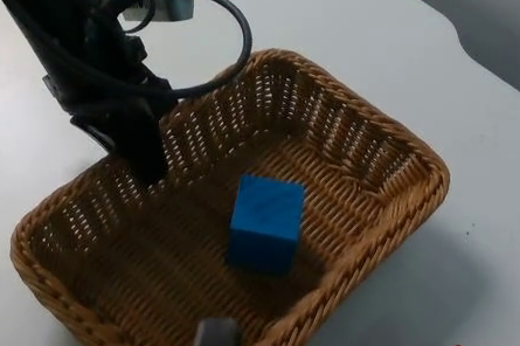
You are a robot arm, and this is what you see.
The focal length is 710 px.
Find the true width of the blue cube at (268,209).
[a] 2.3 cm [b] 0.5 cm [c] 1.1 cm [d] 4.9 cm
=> [d]
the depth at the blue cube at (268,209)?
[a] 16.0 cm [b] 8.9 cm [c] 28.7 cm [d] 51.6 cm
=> [d]
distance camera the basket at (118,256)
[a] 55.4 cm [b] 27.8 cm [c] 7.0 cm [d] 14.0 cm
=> [a]
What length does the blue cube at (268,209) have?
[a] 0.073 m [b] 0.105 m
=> [a]
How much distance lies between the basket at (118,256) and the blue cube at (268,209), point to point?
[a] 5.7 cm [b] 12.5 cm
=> [b]
